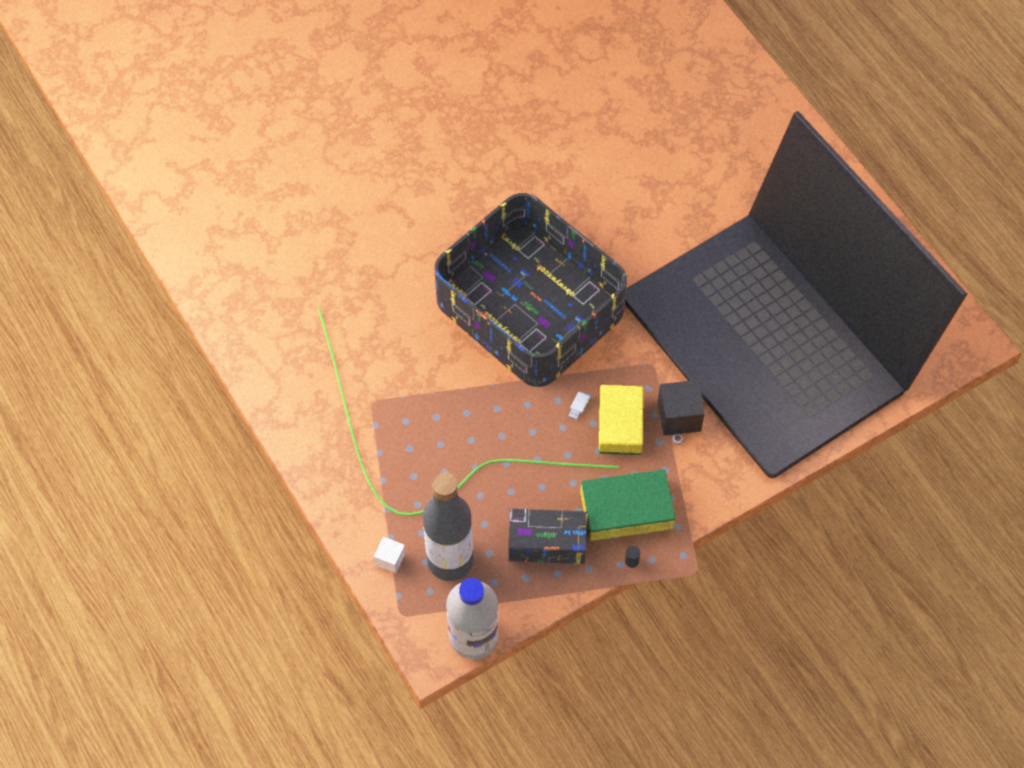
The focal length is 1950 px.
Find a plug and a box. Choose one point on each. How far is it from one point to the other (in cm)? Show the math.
Plug: at (578, 405), depth: about 261.7 cm
Box: at (547, 536), depth: about 248.7 cm
Difference across the image: about 17.2 cm
Depth difference = 261.7 - 248.7 = 13.0 cm
Straight-line distance = sqrt(difference across the image^2 + depth difference^2) = sqrt(17.2^2 + 13.0^2) = 21.6 cm
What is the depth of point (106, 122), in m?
2.849
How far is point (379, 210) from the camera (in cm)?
277.6
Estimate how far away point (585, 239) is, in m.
2.652
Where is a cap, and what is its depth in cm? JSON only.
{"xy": [632, 556], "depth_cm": 249.0}
